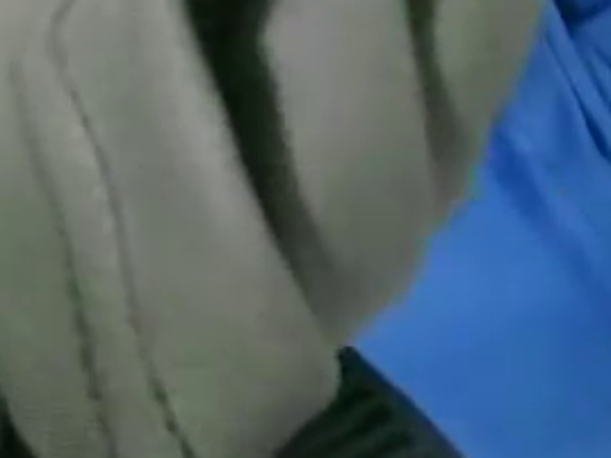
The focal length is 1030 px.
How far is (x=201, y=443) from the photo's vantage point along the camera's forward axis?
99 mm

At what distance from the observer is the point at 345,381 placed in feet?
0.37

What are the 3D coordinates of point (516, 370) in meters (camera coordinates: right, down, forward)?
(0.040, 0.027, 0.208)

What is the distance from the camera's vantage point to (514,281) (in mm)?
204

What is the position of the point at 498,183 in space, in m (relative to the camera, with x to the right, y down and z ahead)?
(0.036, -0.009, 0.202)

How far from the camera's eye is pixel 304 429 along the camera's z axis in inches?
4.23

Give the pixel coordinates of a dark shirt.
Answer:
(149, 74)

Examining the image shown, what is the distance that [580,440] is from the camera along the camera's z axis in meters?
0.21

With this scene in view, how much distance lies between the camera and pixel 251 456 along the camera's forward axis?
0.333 ft

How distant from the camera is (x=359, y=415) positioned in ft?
0.36

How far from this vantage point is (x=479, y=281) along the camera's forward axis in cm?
20.5
